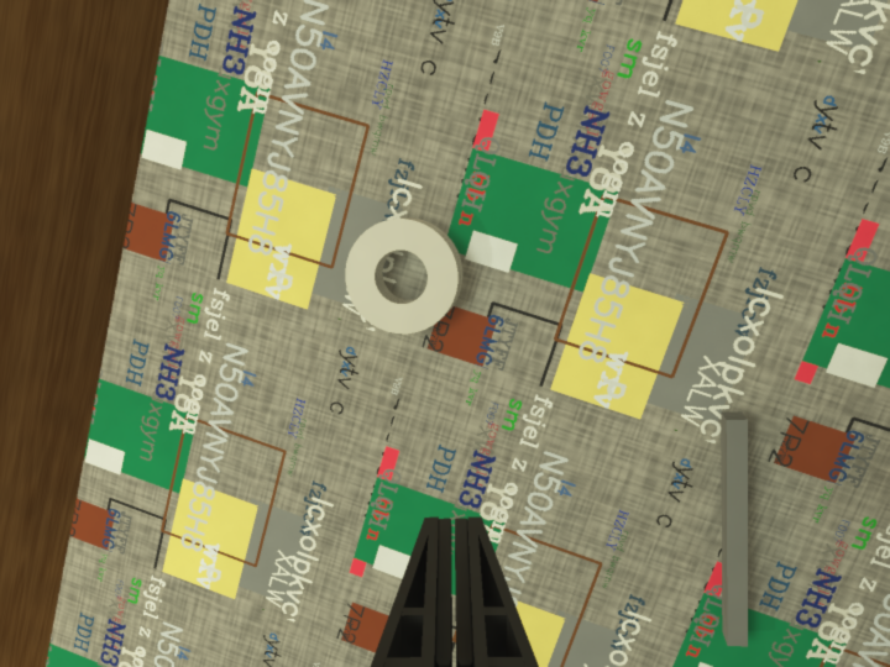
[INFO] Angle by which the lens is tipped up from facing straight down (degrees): 15 degrees
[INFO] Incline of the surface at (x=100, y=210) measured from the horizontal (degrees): 90 degrees
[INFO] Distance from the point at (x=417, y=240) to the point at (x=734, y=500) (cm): 23.8 cm
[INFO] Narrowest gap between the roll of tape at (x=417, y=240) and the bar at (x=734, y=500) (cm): 17.0 cm
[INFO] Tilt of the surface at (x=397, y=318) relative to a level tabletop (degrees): 0 degrees
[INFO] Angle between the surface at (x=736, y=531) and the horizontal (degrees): 0 degrees
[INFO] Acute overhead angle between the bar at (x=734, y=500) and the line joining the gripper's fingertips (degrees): 86 degrees
